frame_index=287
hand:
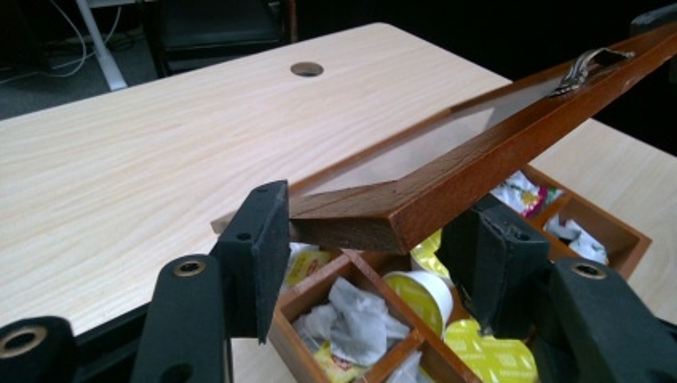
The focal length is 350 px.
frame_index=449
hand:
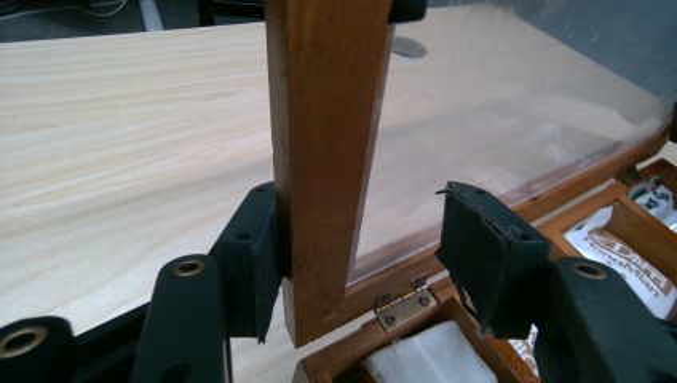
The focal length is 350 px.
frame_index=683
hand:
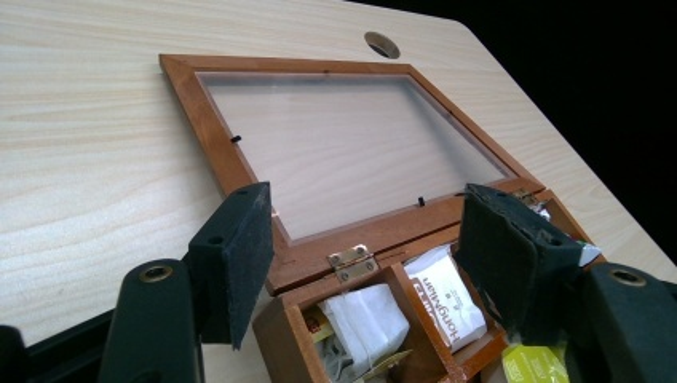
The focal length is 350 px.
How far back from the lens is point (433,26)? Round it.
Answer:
approximately 21 inches
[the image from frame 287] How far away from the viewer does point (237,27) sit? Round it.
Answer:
approximately 43 inches
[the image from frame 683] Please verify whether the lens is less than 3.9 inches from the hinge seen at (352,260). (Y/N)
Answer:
N
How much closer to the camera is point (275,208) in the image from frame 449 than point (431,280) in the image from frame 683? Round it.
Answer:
5 inches
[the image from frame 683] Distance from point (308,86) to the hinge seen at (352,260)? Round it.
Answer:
approximately 8 inches
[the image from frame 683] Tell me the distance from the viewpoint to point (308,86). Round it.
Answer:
approximately 12 inches
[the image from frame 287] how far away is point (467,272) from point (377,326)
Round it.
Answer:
approximately 5 inches
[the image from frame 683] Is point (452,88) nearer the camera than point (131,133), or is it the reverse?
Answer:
point (131,133)
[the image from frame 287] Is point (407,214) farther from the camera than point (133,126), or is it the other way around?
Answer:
point (133,126)
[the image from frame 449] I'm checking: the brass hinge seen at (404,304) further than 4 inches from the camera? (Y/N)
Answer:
Y
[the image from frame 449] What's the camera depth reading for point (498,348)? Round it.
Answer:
approximately 5 inches
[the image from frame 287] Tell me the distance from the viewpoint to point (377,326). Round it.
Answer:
approximately 8 inches
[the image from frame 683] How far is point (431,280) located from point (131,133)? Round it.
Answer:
approximately 8 inches
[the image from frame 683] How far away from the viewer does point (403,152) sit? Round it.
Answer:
approximately 13 inches
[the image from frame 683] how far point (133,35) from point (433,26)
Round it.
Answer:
approximately 17 inches
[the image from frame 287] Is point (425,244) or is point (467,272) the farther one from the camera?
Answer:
point (425,244)
